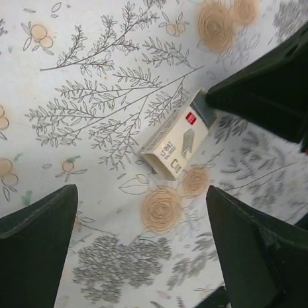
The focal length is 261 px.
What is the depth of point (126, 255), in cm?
21.5
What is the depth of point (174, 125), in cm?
20.1
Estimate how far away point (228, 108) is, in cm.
21.1
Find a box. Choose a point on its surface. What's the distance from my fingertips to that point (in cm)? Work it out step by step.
Where the fingertips would meet: at (142, 192), depth ≈ 14.9 cm
Box: at (175, 142), depth ≈ 20.1 cm
Forward = object depth - fingertip depth = 20.1 - 14.9 = 5.2 cm
Right of the fingertips ≈ 2.6 cm
Down from the fingertips ≈ -3.3 cm
Total distance = sqrt(forward^2 + right^2 + down^2) = sqrt(5.2^2 + 2.6^2 + (-3.3)^2) = 6.7 cm
